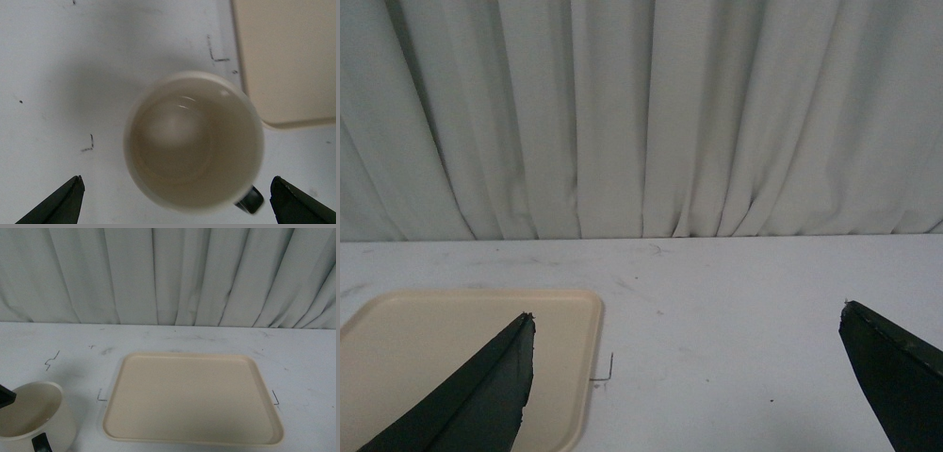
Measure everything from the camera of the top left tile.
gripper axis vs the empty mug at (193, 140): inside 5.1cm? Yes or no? no
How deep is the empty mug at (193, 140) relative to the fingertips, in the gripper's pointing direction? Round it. About 12cm.
